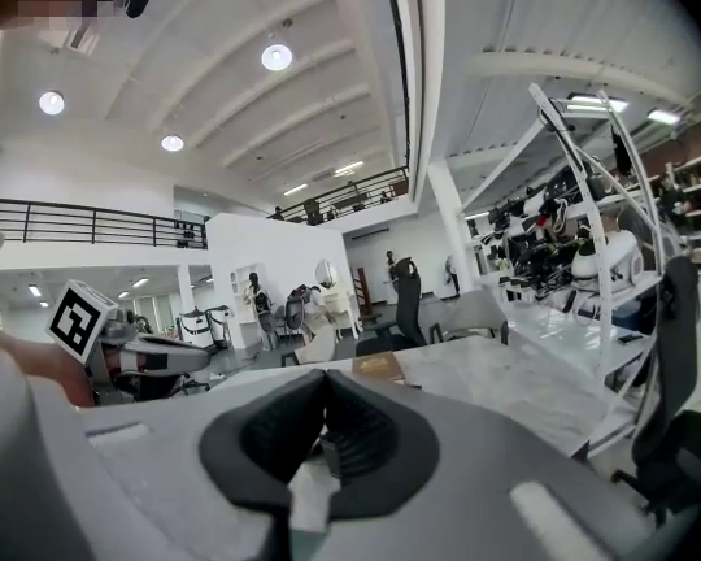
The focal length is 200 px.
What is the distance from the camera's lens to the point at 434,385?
524 millimetres

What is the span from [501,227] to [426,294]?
4.784 metres

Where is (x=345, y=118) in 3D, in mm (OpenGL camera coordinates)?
(-11, 5200, -5199)

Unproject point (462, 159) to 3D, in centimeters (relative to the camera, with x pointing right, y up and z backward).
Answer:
(191.8, 197.7, -274.9)

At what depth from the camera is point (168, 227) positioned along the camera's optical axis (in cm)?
389.3

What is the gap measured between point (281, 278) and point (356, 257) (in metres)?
2.657

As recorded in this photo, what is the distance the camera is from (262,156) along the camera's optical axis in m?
5.911

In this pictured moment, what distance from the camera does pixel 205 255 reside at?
470.5 centimetres

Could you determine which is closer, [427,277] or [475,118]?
[475,118]

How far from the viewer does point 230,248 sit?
174.52 inches

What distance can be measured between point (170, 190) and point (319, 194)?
5723 mm

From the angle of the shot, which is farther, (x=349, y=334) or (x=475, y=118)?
(x=349, y=334)

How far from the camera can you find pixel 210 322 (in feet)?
12.960

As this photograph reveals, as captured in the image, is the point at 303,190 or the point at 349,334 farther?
the point at 303,190

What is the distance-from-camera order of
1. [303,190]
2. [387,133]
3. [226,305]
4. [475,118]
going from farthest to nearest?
[303,190], [387,133], [226,305], [475,118]

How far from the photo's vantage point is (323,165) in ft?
24.432

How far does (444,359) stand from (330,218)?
5420 millimetres

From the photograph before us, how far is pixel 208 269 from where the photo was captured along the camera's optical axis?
17.074 ft

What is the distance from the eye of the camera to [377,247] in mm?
5940

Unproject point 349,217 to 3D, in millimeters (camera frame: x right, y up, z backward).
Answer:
(2, 1716, -5180)

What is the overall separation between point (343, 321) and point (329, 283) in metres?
0.815

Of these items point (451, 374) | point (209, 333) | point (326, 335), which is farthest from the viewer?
point (209, 333)

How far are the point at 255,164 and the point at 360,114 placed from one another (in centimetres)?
420.8
